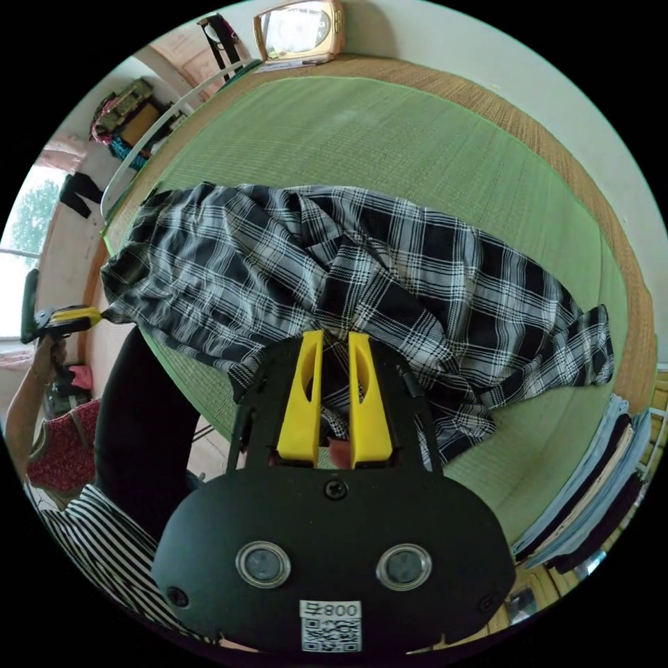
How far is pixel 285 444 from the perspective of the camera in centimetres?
6.1

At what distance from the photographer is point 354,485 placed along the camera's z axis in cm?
4.6

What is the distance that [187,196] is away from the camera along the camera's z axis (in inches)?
7.93

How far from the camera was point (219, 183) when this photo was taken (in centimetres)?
20.7

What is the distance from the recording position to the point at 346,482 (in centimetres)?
4.7

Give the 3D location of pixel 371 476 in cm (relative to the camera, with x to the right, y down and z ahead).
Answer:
(1.0, 3.9, 4.8)

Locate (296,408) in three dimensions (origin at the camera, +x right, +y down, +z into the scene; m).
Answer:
(-0.016, 0.026, 0.073)

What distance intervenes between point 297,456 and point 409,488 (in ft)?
0.12

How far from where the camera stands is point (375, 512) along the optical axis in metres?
0.04

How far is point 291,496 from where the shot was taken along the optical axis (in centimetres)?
4.3

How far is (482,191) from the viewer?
156 millimetres

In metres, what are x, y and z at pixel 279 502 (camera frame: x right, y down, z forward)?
(-0.016, 0.044, 0.041)

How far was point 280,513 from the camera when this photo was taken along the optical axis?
0.04 meters

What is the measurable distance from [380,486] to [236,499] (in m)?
0.04
